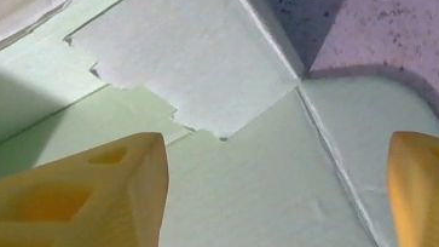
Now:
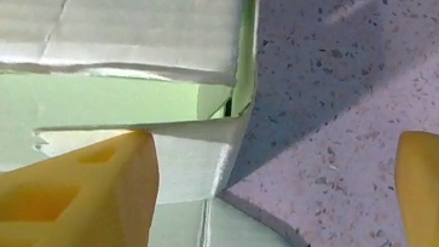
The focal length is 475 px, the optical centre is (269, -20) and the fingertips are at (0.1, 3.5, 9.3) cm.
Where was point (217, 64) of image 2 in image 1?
out of view
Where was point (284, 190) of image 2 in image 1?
[356, 41]
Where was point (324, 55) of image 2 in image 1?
out of view
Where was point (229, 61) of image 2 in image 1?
out of view
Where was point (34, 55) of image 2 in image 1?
[46, 4]
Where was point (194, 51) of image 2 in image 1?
out of view
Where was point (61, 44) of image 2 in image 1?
out of view
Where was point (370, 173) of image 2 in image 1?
out of view
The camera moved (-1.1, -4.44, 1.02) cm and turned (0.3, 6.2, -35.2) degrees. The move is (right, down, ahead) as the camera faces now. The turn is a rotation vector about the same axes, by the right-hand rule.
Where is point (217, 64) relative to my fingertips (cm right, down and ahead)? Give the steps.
Match in image 1: out of view, so can't triangulate
Depth ≈ 9.6 cm
Right of the camera = (x − centre x) × depth ÷ focal length = (217 − 269) × 9.6 ÷ 475 = -1.1 cm
Down from the camera = (y − centre y) × depth ÷ focal length = (64 − (-20)) × 9.6 ÷ 475 = 1.7 cm
Offset = (right, down, depth) − fingertips = (-1.1, 1.7, 9.6) − (0.1, 3.5, 9.3) = (-1.2, -1.8, 0.3) cm
Would the fingertips close on that exact spot? maybe
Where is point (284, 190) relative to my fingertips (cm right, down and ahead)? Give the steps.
Match in image 1: (356, 41)
Lens distortion: small
Corrected for the turn = (356, 41) rotated by (-0.3, -6.2, 35.2) degrees = (256, 66)
Parallax in y = 66 − 190 = -124 px
Pixels from centre = 66 − (-20) = 86 px
Depth = (focal length × move down − pixels from centre × move ahead) ÷ parallax = (475 × (-4.44) − 86 × 1.02) ÷ (-124) = (-2109 − 87.72) ÷ (-124) = -2196.72 ÷ (-124) = 17.7 cm
Right of the camera = (x − centre x) × depth ÷ focal length = (284 − 269) × 17.7 ÷ 475 = 0.6 cm
Down from the camera = (y − centre y) × depth ÷ focal length = (190 − (-20)) × 17.7 ÷ 475 = 7.8 cm
Offset = (right, down, depth) − fingertips = (0.6, 7.8, 17.7) − (0.1, 3.5, 9.3) = (0.5, 4.3, 8.4) cm
Would the fingertips close on that exact spot? no
